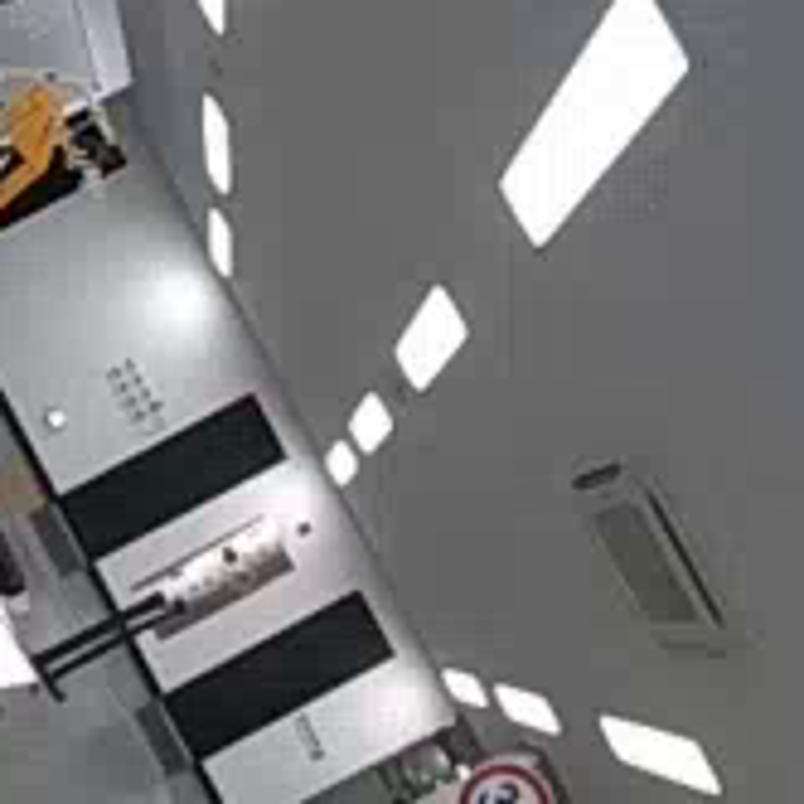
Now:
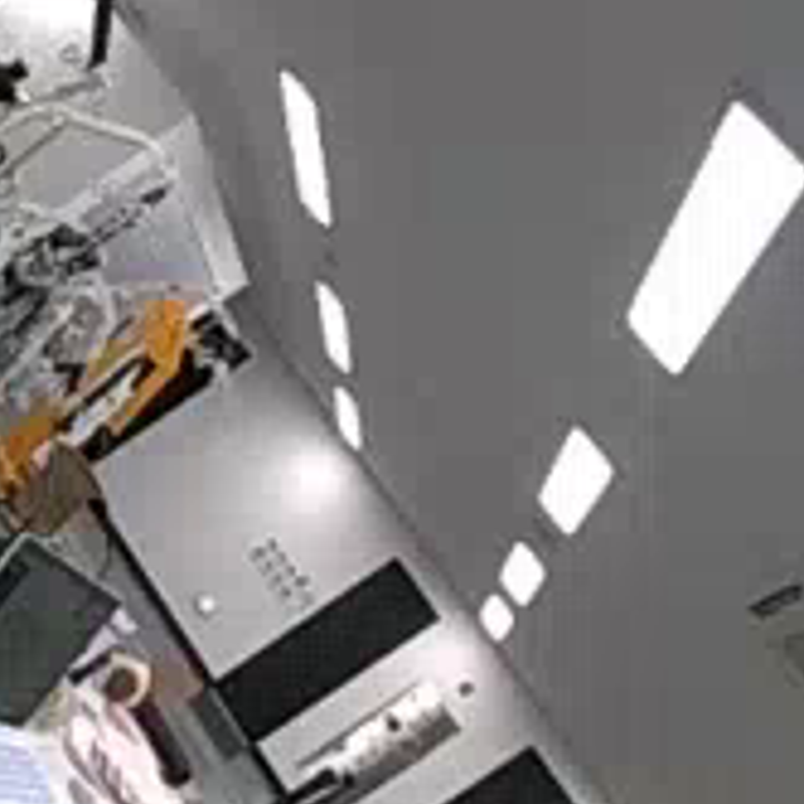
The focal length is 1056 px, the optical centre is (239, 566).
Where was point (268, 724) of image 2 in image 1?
[108, 544]
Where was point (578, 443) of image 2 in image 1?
[438, 302]
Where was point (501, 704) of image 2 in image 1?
[335, 547]
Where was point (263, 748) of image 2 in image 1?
[101, 567]
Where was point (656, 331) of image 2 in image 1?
[526, 199]
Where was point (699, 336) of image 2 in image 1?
[566, 211]
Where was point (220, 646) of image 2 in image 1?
[66, 462]
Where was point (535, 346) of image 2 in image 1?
[411, 196]
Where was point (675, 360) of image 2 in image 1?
[540, 232]
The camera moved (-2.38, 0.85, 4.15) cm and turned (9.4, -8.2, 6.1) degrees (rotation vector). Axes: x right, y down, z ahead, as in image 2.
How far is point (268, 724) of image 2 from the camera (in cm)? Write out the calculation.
Match in image 1: (108, 544)
Lens distortion: small
Without the rotation = (108, 544) rotated by (-9.4, 8.2, -6.1) degrees = (267, 724)
Parallax in x = 267 - 268 = -1 px, too small to triangulate
Estimated depth ≈ 863.8 cm
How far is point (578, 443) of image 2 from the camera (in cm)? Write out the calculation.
Match in image 1: (438, 302)
Lens distortion: small
Without the rotation = (438, 302) rotated by (-9.4, 8.2, -6.1) degrees = (571, 447)
Parallax in x = 571 - 578 = -7 px, too small to triangulate
Estimated depth ≈ 488.8 cm
